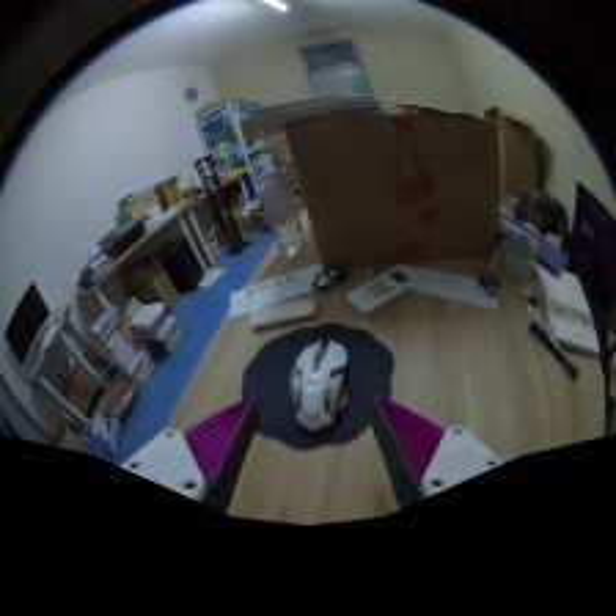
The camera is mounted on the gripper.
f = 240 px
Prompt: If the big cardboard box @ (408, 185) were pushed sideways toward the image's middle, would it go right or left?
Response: left

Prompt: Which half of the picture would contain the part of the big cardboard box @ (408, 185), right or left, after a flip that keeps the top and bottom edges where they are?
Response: left

